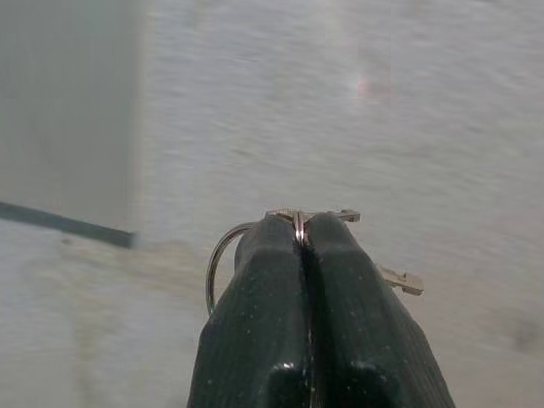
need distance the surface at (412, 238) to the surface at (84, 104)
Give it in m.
0.148 m

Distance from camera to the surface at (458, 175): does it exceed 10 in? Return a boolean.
False

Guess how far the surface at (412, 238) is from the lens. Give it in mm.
175 mm

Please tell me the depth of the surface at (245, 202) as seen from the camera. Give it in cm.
18.2 cm

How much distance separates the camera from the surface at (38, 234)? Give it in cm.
21.2 cm

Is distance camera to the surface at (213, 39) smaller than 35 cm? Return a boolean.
True

